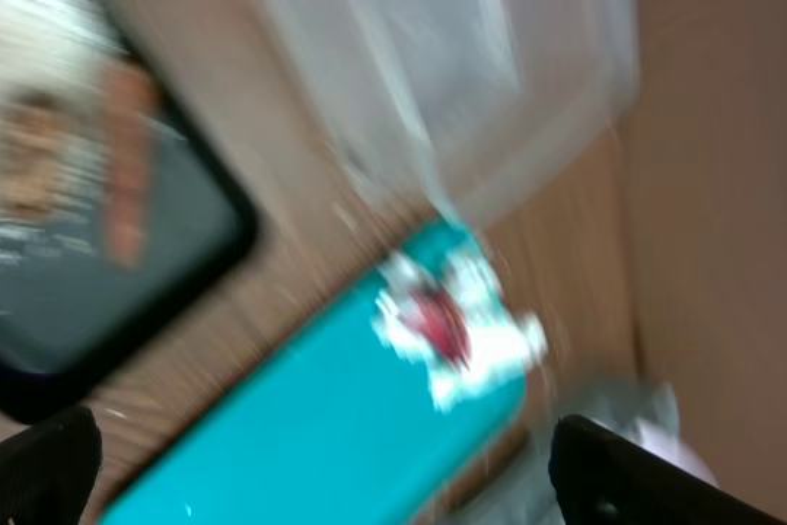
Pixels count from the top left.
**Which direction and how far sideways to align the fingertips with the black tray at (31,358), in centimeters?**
About 18.4 cm left, I think.

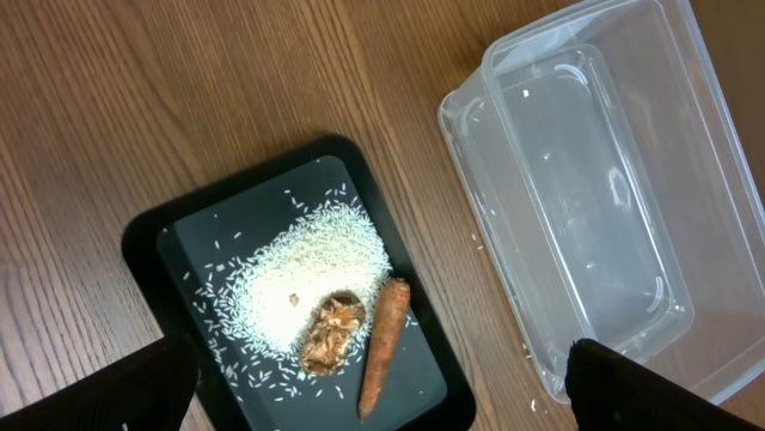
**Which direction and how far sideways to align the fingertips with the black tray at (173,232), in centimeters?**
About 16.8 cm left, I think.

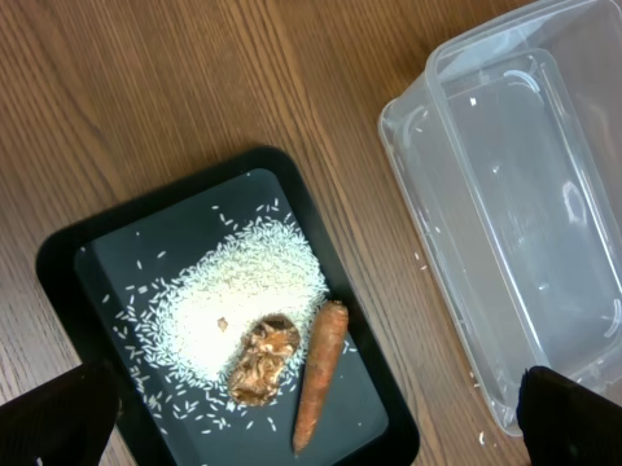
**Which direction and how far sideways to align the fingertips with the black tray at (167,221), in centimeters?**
About 11.7 cm left, I think.

